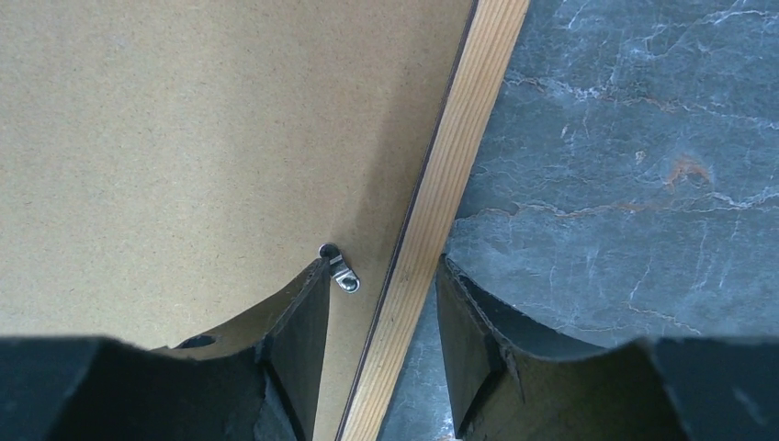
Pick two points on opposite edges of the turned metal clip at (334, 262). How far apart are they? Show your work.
Physical span ~ 2.4 cm
Opposite edges: (322, 244), (354, 291)
Span in the image = sqrt((354 - 322)**2 + (291 - 244)**2) = 57 px
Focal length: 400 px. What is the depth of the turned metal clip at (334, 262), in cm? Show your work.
Depth = focal length * physical span / span in the image = 400 * 2.4 / 57 = 16.8 cm
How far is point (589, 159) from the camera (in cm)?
15.4
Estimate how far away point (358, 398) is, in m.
0.166
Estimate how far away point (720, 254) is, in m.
0.169
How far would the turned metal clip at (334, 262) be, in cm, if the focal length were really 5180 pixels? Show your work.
Depth = focal length * physical span / span in the image = 5180 * 2.4 / 57 = 218.1 cm
